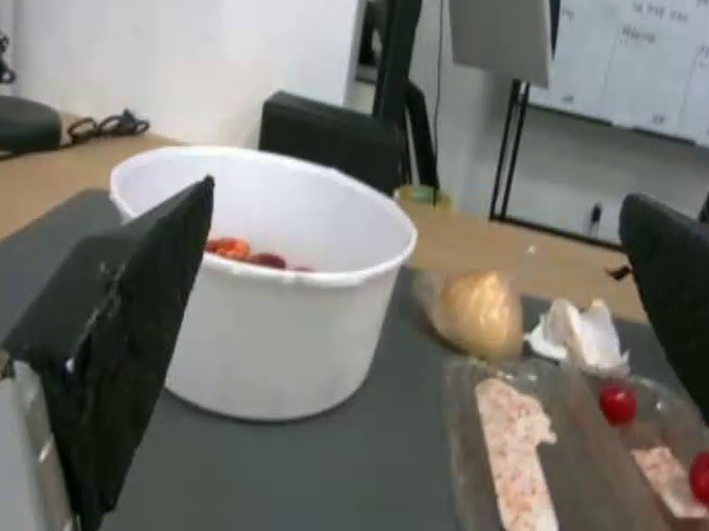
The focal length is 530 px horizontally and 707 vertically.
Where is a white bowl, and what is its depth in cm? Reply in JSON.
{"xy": [270, 285], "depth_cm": 30.4}
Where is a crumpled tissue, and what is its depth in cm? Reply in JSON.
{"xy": [576, 334], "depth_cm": 51.6}
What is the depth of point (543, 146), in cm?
310.9
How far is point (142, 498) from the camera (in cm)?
28.0
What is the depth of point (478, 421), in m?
0.396
